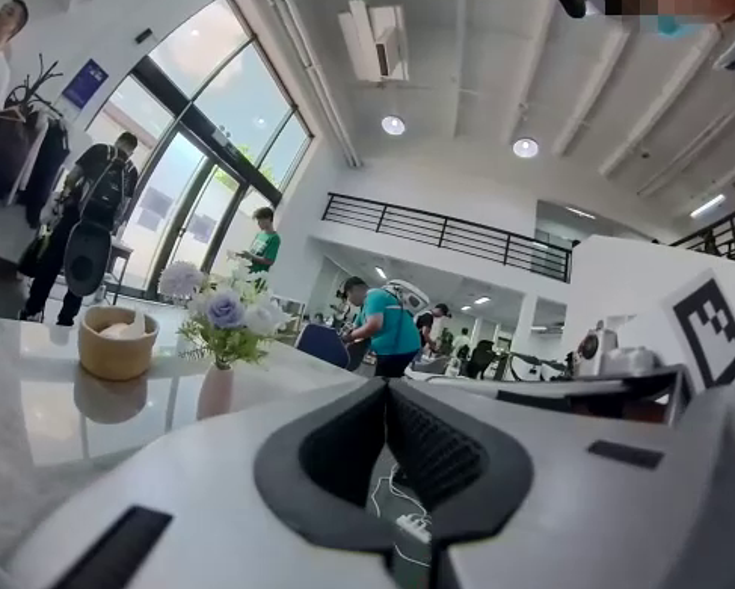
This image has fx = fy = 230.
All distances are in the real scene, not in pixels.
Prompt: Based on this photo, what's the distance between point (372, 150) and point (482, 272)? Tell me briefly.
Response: They're about 487 cm apart.

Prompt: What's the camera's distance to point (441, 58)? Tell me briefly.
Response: Estimated at 330 cm.

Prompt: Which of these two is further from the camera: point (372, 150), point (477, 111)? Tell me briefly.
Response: Point (372, 150) is further.

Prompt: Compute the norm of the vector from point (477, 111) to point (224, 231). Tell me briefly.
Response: That's roughly 672 cm.

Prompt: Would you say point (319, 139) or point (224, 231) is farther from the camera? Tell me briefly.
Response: Farther: point (319, 139)

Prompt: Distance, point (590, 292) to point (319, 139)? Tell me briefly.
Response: It's about 728 cm.

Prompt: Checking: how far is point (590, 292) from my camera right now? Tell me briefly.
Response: Roughly 351 cm.

